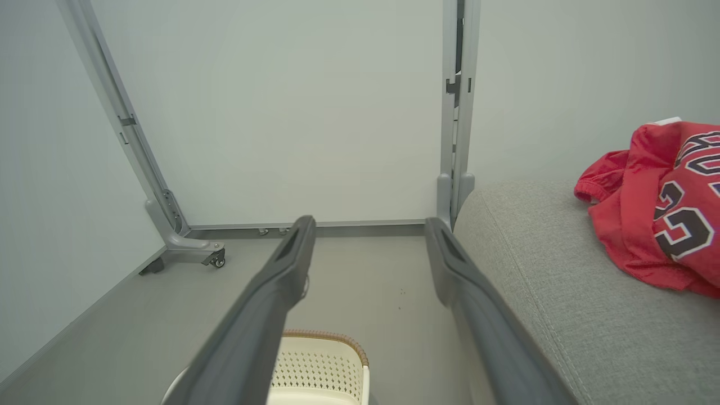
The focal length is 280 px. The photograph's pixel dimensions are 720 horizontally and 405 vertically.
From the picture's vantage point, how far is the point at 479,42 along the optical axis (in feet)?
2.180

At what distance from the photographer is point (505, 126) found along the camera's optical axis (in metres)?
0.745

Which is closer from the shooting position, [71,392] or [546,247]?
[546,247]

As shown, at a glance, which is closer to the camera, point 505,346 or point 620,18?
point 505,346

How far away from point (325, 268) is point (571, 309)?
2.275ft

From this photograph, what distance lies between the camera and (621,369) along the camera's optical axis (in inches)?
7.95

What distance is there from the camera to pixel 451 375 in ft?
1.764

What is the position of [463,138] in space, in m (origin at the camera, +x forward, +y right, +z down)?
(0.776, 0.296, -0.179)

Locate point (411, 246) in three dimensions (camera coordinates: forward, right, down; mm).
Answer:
(908, 174, 148)

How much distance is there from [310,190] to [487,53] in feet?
2.085

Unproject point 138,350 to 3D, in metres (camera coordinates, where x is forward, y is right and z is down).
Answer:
(0.681, -0.563, 0.379)

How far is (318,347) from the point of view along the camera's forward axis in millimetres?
489

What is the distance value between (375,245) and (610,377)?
75.0 centimetres

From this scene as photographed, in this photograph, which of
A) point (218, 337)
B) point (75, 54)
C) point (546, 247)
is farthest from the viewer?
point (75, 54)

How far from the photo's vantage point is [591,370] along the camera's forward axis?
21.3cm

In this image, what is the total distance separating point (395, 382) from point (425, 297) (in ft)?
0.759

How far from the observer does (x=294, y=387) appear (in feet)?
1.714

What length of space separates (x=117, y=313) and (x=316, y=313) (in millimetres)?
625

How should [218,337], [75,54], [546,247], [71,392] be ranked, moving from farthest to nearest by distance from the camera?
1. [75,54]
2. [71,392]
3. [546,247]
4. [218,337]

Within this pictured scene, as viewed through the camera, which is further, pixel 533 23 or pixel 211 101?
pixel 211 101

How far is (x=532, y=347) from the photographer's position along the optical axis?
61 millimetres

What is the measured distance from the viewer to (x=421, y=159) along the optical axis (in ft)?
2.699

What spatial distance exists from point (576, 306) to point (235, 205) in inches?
38.66
